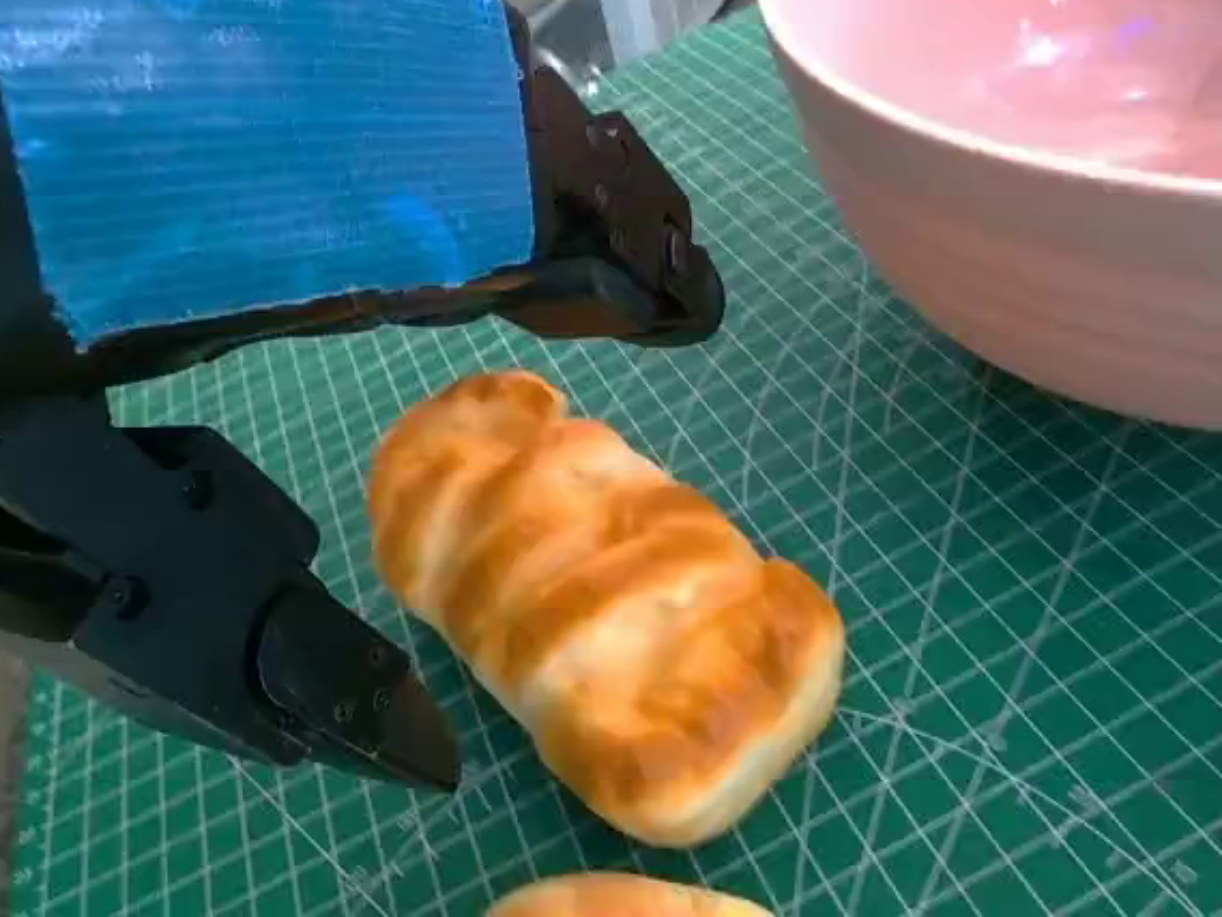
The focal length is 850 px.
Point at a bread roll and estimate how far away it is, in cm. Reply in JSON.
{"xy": [604, 600], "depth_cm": 15.2}
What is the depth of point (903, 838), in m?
0.15
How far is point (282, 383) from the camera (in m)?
0.29
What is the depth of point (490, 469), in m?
0.18
